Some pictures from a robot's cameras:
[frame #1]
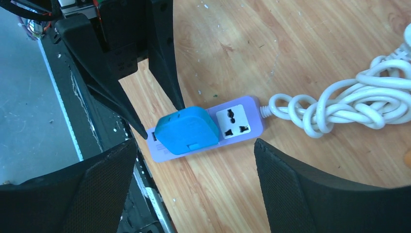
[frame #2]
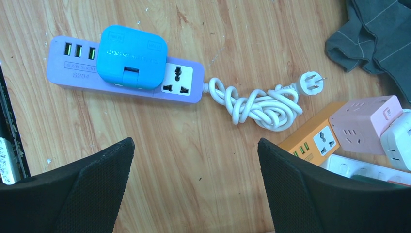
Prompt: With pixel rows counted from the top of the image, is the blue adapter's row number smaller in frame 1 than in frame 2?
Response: No

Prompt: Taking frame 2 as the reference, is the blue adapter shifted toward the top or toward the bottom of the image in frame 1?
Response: Toward the bottom

